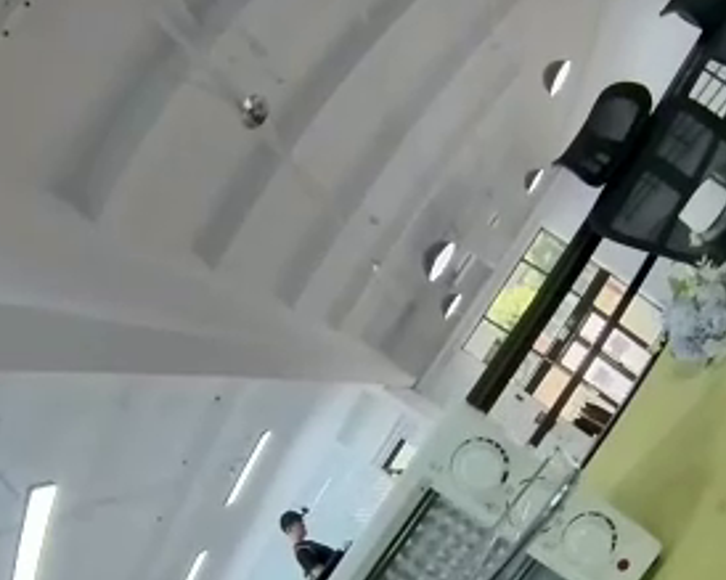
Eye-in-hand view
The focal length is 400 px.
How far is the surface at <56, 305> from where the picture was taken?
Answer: 116 centimeters
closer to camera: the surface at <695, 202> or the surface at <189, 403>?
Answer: the surface at <695, 202>
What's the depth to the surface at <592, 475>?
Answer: 55 centimeters
